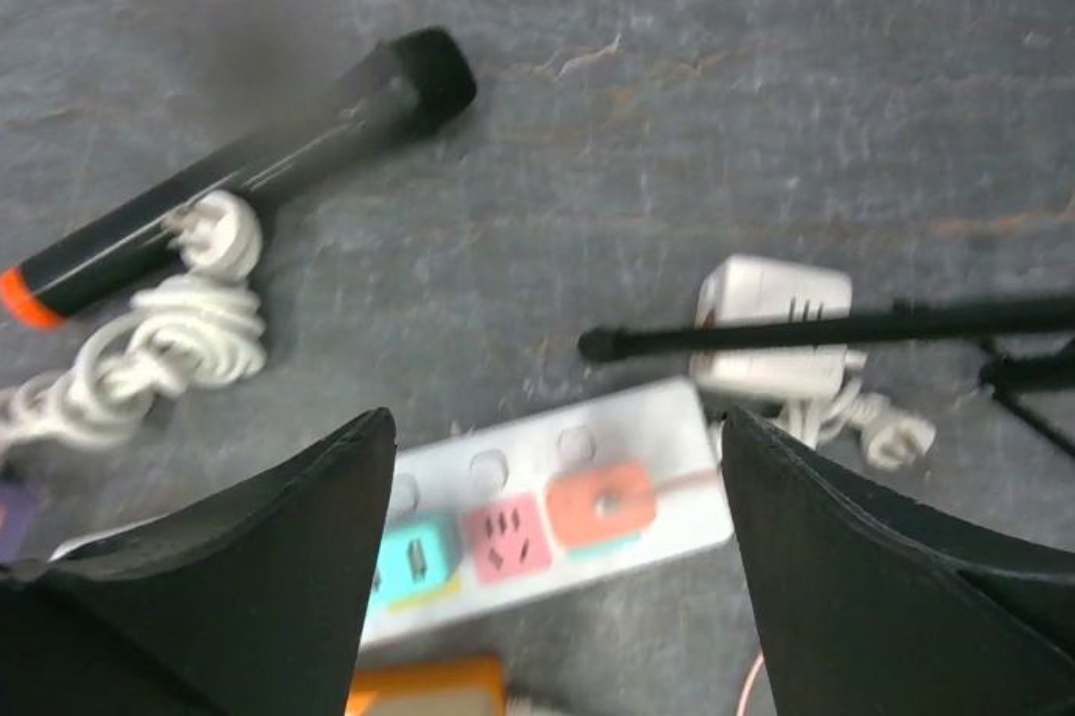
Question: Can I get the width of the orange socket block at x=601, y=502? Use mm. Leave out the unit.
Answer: 28

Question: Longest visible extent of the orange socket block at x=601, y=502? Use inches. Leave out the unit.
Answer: 1.8

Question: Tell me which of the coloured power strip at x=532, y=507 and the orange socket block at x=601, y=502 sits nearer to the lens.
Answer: orange socket block

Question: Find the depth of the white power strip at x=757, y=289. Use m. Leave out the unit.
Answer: 0.294

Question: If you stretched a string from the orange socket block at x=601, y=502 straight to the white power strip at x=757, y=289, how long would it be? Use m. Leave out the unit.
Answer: 0.115

